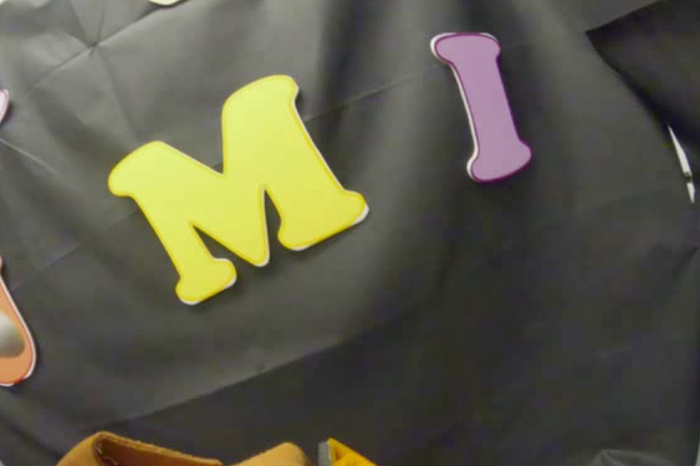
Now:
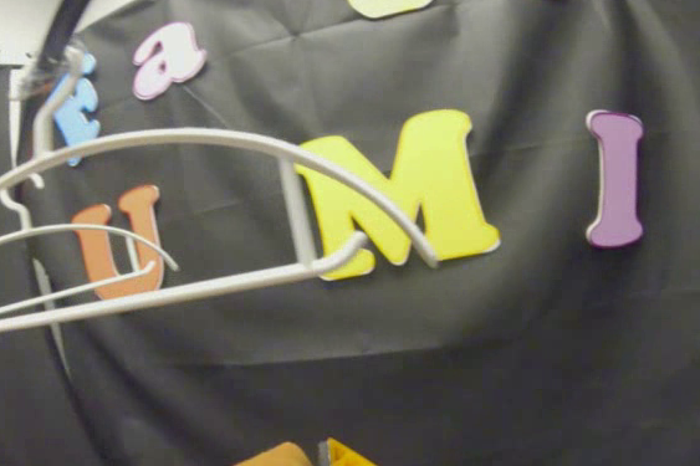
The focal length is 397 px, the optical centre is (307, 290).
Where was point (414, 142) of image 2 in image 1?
[239, 123]
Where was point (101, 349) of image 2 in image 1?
[16, 431]
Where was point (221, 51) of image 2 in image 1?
[24, 86]
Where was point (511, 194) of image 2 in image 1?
[366, 150]
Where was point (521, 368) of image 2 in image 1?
[445, 337]
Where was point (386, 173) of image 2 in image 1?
[217, 167]
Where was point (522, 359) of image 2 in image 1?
[443, 328]
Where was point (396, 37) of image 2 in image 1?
[198, 18]
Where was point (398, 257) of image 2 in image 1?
[260, 257]
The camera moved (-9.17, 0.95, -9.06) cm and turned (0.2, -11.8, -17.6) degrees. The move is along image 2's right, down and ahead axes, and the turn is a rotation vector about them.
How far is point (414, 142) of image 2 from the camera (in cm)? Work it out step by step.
Same point in image 1: (239, 123)
Lens distortion: too large to triangulate
Depth: about 66.6 cm
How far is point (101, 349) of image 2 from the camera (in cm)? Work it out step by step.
Same point in image 1: (16, 431)
Lens distortion: too large to triangulate
Depth: about 91.5 cm
